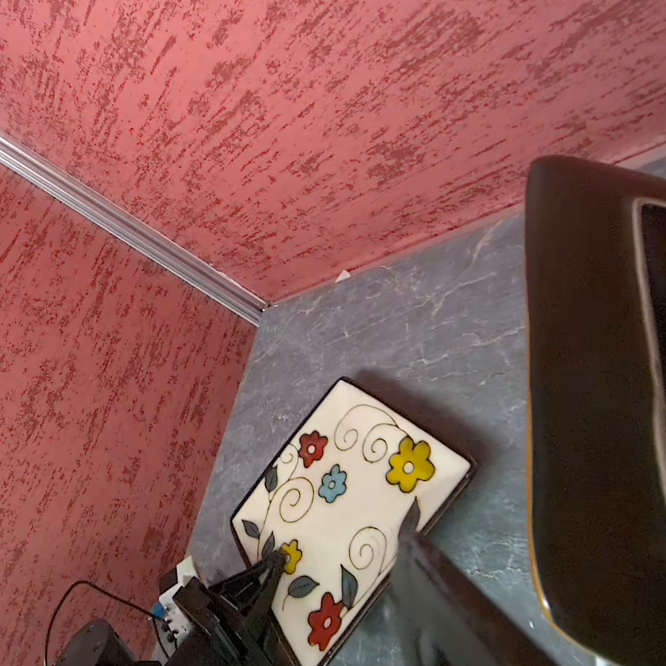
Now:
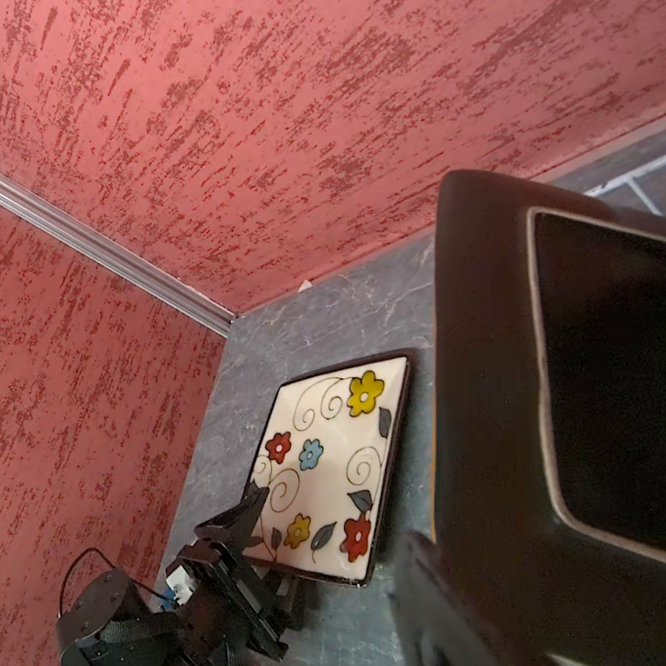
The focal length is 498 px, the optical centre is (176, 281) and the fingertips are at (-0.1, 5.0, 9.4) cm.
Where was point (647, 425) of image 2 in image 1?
out of view
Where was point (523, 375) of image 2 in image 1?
[632, 380]
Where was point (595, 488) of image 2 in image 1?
out of view
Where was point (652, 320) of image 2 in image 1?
out of view
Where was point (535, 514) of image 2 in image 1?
[649, 534]
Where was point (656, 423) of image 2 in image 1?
out of view
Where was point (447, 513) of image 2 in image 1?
[545, 526]
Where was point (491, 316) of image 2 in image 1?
[592, 315]
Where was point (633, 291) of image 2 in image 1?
out of view
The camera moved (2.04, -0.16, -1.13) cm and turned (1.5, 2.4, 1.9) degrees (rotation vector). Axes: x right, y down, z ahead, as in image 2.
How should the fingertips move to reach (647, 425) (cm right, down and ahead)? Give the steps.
Match in image 1: out of view, so can't triangulate
Depth by eye ≈ 18.4 cm
Right of the camera ≈ 17.5 cm
Down from the camera ≈ 5.0 cm
Offset = (right, down, depth) - fingertips = (17.5, 5.0, 18.4) - (-0.1, 5.0, 9.4) = (17.6, 0.0, 9.0) cm
Would closing now pinch that exact spot? no
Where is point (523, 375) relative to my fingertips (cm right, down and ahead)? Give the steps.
Match in image 1: (632, 380)
Lens distortion: small
Corrected for the turn = (632, 380) rotated by (-1.5, -2.4, -1.9) degrees = (600, 375)
Disparity in x = 600 - 523 = 77 px
Pixels from centre = 600 - 176 = 424 px
Depth = (focal length * move right - pixels from centre * move ahead) / disparity = (498 * 2.04 - 424 * (-1.13)) / 77 = (1015.92 - (-479.12)) / 77 = 1495.04 / 77 = 19.4 cm
Right of the camera ≈ 13.5 cm
Down from the camera ≈ 3.4 cm
Offset = (right, down, depth) - fingertips = (13.5, 3.4, 19.4) - (-0.1, 5.0, 9.4) = (13.6, -1.6, 10.0) cm
Would closing now pinch that exact spot? no
